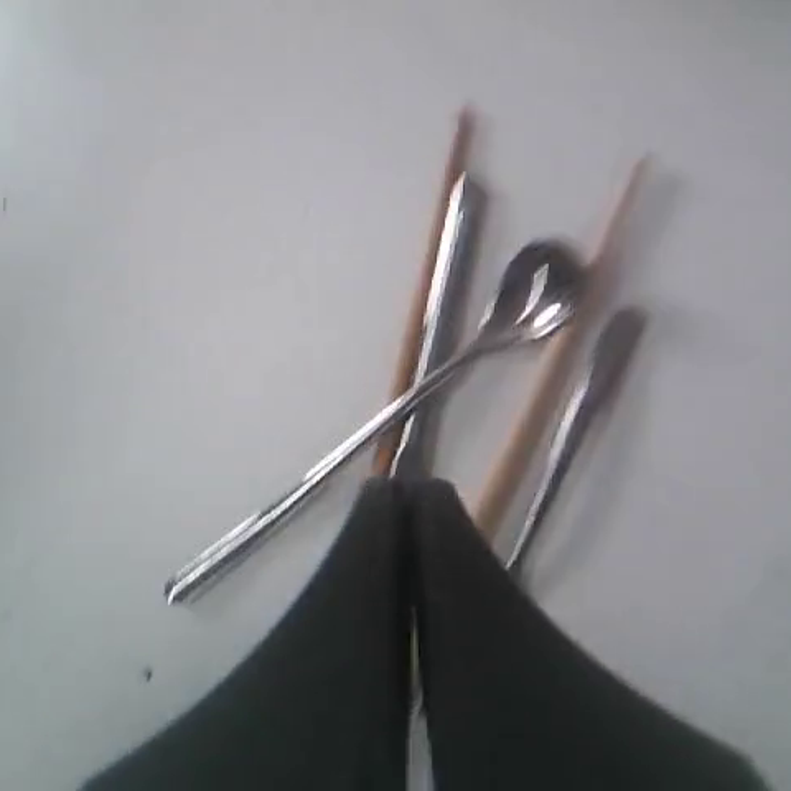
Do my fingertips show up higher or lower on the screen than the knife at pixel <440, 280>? lower
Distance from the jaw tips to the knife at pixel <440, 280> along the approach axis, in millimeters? around 179mm
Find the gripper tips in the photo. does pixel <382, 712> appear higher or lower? lower
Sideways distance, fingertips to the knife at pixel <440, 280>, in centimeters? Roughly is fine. 2cm right
